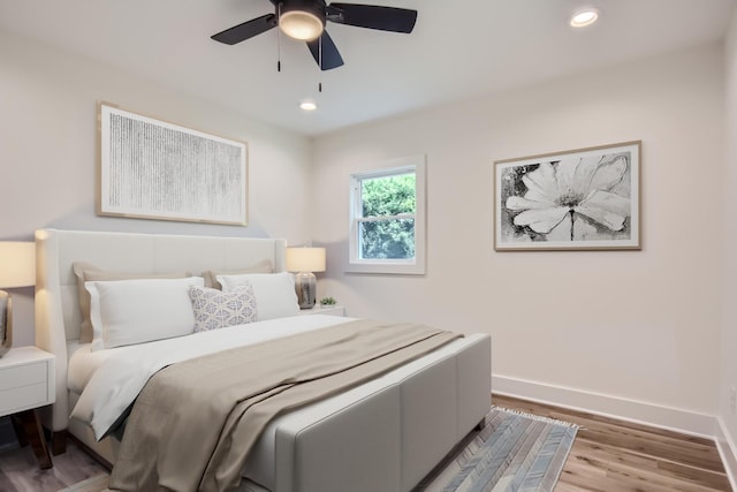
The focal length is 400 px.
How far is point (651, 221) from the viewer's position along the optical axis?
9.02 ft

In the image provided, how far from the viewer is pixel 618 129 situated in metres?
2.87

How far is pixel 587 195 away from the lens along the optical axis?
2.96 meters

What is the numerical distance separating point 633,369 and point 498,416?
3.28 ft

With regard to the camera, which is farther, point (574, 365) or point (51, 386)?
point (574, 365)

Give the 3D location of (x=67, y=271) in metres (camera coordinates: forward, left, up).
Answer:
(2.55, 1.91, -0.16)

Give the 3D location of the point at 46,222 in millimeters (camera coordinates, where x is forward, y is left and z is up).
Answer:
(2615, 2091, 150)

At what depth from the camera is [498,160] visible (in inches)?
133

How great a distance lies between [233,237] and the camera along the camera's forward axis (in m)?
3.58

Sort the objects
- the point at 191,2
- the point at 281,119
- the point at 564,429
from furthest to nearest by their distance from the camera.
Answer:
the point at 281,119, the point at 564,429, the point at 191,2

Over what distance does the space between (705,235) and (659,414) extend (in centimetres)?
122

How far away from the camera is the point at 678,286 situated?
2.66 metres

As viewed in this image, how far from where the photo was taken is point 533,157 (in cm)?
320

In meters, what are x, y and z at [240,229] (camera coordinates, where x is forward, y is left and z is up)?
(3.82, 1.22, 0.15)

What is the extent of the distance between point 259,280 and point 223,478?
2008 mm

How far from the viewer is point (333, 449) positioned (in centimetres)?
134

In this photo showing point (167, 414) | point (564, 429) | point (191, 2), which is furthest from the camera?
point (564, 429)

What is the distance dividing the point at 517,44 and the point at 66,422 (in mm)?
3531

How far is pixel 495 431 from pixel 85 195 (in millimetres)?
3184

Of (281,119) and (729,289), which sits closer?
(729,289)

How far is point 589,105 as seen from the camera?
2.98 m

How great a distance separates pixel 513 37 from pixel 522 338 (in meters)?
2.21

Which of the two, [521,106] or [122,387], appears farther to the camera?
[521,106]
